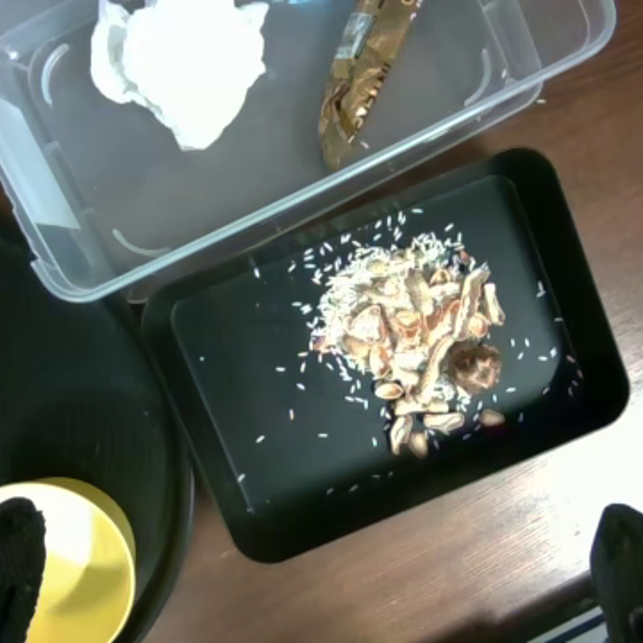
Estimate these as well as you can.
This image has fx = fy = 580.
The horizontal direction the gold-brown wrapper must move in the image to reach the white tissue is left.
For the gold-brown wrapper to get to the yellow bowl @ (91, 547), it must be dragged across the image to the left.
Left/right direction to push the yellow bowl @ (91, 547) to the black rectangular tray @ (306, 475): right.
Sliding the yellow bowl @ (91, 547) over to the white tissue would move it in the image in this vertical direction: up.
